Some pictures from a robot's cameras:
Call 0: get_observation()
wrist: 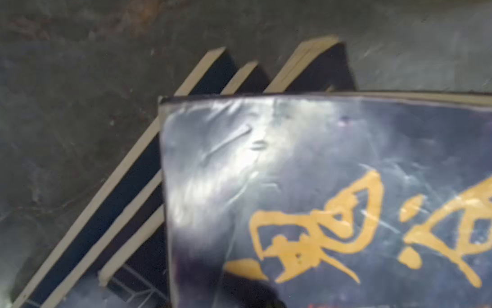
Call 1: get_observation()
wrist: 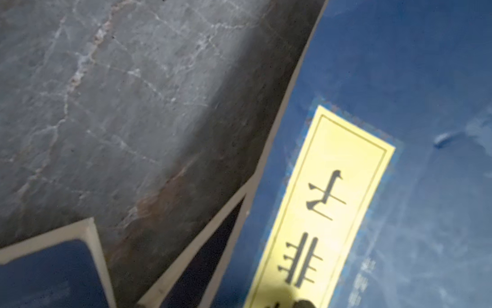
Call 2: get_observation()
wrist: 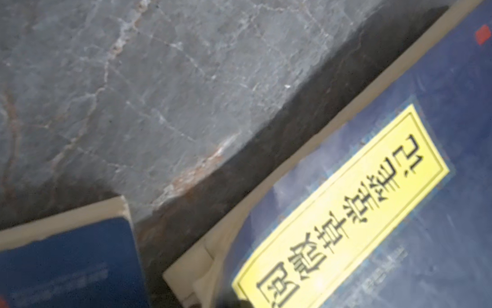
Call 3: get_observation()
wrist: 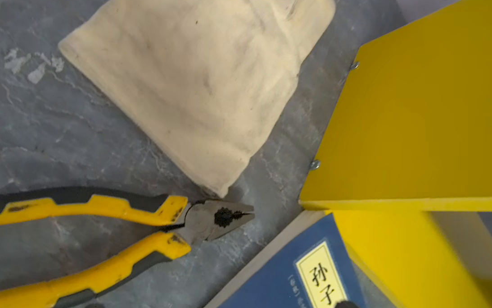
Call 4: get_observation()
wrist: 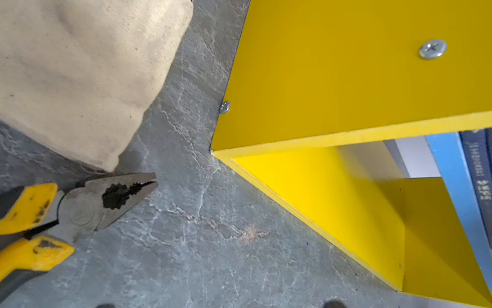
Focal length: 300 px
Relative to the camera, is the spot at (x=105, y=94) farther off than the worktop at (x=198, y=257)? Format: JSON {"estimate": false}
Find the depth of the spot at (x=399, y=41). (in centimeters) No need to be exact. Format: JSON {"estimate_cm": 17}
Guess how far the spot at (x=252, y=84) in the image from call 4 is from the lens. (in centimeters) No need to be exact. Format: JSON {"estimate_cm": 23}
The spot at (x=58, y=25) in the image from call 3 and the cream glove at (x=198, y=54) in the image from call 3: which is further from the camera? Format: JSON {"estimate": "cream glove at (x=198, y=54) in the image from call 3"}
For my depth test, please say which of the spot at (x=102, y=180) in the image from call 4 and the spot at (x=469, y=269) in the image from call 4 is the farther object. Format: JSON {"estimate": "spot at (x=469, y=269) in the image from call 4"}
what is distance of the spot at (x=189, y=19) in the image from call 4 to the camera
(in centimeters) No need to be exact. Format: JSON {"estimate_cm": 20}
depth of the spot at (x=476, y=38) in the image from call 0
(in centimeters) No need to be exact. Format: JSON {"estimate_cm": 34}
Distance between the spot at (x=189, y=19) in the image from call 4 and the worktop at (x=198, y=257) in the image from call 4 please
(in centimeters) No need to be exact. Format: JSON {"estimate_cm": 15}
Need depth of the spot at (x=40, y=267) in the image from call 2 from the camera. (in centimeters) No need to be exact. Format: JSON {"estimate_cm": 7}
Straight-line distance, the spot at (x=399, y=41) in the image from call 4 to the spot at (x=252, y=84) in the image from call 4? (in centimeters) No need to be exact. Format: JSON {"estimate_cm": 10}
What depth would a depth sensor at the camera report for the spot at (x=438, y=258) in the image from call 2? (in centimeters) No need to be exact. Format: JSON {"estimate_cm": 13}
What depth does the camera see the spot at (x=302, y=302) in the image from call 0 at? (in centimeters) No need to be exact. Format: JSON {"estimate_cm": 9}
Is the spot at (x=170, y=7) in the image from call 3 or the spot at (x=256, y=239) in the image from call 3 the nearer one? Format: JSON {"estimate": "spot at (x=170, y=7) in the image from call 3"}
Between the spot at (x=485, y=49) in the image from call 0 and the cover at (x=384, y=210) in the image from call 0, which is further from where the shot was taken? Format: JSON {"estimate": "spot at (x=485, y=49) in the image from call 0"}
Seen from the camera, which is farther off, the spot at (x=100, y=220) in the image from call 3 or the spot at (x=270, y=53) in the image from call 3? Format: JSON {"estimate": "spot at (x=270, y=53) in the image from call 3"}
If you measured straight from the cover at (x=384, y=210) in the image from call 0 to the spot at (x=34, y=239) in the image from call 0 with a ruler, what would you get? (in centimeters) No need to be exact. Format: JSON {"estimate_cm": 12}
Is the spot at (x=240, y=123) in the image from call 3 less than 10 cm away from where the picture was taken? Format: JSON {"estimate": false}
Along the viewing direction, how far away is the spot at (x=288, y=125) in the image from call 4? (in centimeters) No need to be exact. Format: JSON {"estimate_cm": 19}
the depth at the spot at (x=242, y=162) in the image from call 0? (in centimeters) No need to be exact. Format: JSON {"estimate_cm": 8}
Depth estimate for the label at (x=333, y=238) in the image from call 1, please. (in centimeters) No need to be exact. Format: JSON {"estimate_cm": 10}
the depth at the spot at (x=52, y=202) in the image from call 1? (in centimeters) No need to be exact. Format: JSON {"estimate_cm": 10}
